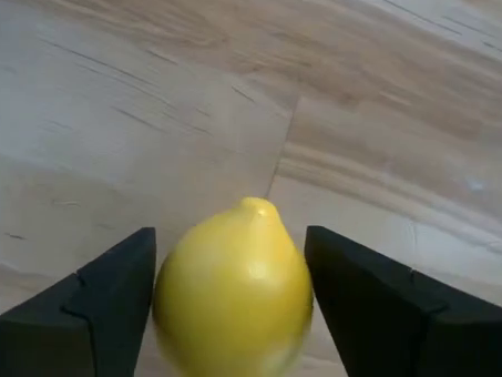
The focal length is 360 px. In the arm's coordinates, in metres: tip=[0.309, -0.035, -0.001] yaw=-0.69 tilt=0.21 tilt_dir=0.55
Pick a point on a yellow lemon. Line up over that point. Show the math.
Yellow lemon: at (232, 288)
Going straight down, the gripper lands at: (238, 239)
Error right in the picture ≈ -0.005 m
Error up in the picture ≈ -0.003 m
Picture right, in the arm's axes = (cos(yaw), sin(yaw)) = (cos(-0.69), sin(-0.69)) = (0.771, -0.637)
Picture up, in the arm's axes = (-sin(yaw), cos(yaw)) = (0.637, 0.771)
Move = error right × picture right + error up × picture up = -0.005 × (0.771, -0.637) + (-0.003) × (0.637, 0.771) = (-0.006, 0.001) m
New position = tip + move = (0.309, -0.035) + (-0.006, 0.001) = (0.303, -0.034) m
Length of the move = √((-0.006)² + 0.001²) = 0.006 m
Lined up before moving (within 0.02 m)? 0.006 < 0.02, so yes
